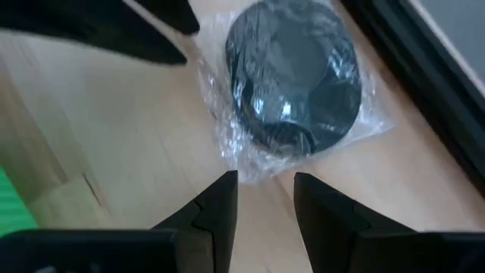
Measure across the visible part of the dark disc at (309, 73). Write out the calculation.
Actual span ≈ 7.7 cm
Edges: (231, 87), (357, 65)
Span in the image = sqrt((357 - 231)^2 + (87 - 65)^2) = 128 px
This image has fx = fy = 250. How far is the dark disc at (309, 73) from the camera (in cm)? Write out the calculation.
Distance from the camera = focal length * actual span / span in the image = 250 * 7.7 / 128 = 15.0 cm
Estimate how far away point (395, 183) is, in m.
0.14
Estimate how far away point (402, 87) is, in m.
0.15
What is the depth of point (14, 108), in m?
0.14
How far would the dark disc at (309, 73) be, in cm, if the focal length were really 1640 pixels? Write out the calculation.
Distance from the camera = focal length * actual span / span in the image = 1640 * 7.7 / 128 = 98.7 cm
